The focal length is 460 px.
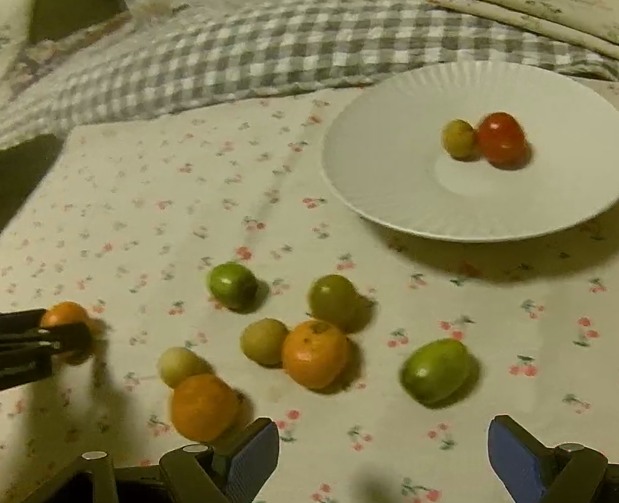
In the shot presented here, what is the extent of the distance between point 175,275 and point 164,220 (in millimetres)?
74

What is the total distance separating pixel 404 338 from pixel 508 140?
0.156 metres

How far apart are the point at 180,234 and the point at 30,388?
17.1 centimetres

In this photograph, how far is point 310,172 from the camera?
0.361 m

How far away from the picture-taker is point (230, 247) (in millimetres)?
328

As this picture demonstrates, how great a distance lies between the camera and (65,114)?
59.8cm

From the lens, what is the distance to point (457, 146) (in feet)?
1.019

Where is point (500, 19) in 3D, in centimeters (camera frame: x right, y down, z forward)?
(17.2, -23.1, 38.3)

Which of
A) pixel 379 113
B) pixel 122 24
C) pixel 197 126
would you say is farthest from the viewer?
pixel 122 24

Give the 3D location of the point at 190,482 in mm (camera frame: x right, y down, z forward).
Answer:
(-23, 41, 77)

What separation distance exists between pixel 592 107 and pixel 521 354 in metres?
0.198

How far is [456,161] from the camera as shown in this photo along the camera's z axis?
32.0cm

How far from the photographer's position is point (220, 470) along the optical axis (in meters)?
0.089

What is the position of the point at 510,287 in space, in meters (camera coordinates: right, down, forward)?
(0.110, 0.018, 0.238)

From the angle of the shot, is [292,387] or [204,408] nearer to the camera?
[204,408]

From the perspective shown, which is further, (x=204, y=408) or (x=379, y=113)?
(x=379, y=113)

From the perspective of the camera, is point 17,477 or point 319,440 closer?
point 319,440

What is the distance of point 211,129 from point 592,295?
385 mm

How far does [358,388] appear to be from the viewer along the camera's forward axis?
0.225 meters

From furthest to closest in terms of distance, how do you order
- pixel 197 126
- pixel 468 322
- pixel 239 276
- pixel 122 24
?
pixel 122 24
pixel 197 126
pixel 239 276
pixel 468 322

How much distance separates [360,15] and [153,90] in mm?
257

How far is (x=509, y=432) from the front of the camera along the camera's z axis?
9.9cm

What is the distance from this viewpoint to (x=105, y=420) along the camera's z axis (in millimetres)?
259
